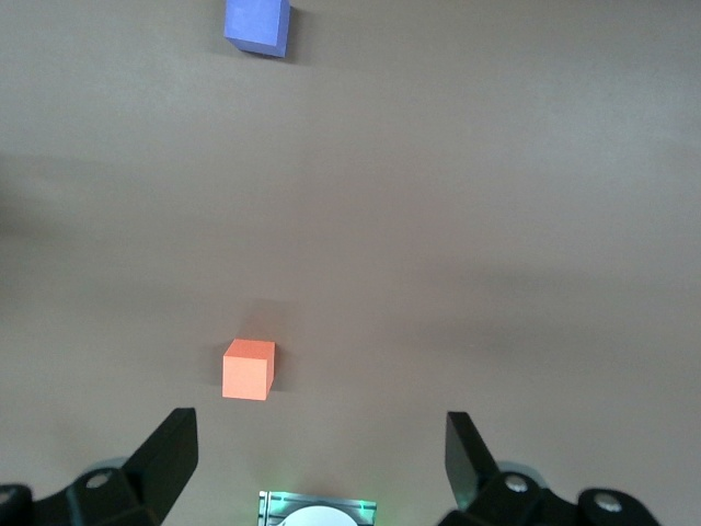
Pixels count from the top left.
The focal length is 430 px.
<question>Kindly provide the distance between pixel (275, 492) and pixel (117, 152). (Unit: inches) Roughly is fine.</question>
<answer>Approx. 23 inches</answer>
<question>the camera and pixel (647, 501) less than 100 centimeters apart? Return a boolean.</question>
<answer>True</answer>
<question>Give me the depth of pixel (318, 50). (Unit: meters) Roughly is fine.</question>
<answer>Approx. 0.53 meters</answer>
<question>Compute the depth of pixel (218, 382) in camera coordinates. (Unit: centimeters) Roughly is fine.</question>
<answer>Approx. 65 centimeters</answer>
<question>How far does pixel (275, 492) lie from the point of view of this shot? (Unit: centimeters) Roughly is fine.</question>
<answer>Approx. 70 centimeters</answer>
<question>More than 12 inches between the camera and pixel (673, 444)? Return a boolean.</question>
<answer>True</answer>
